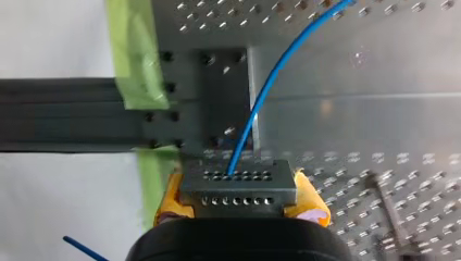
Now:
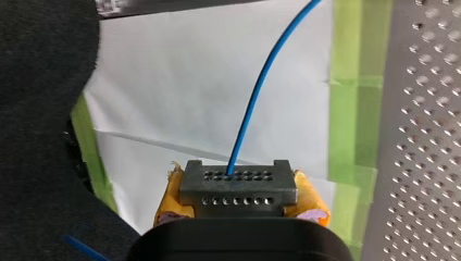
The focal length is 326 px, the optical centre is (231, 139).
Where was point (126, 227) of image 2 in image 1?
out of view
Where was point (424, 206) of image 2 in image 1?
out of view
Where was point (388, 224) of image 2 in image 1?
out of view
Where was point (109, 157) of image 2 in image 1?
out of view
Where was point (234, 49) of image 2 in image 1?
[65, 190]
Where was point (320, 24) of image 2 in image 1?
[131, 178]
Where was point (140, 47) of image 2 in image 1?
out of view
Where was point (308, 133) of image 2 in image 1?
out of view
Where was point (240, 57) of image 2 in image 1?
[71, 197]
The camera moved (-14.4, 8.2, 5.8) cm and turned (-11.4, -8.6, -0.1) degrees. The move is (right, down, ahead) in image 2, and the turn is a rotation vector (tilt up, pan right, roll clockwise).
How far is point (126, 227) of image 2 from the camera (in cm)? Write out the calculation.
Same point in image 1: out of view, so can't triangulate
Estimated depth: about 61.3 cm
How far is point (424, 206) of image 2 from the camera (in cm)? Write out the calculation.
Same point in image 1: out of view, so can't triangulate
Estimated depth: about 36.1 cm
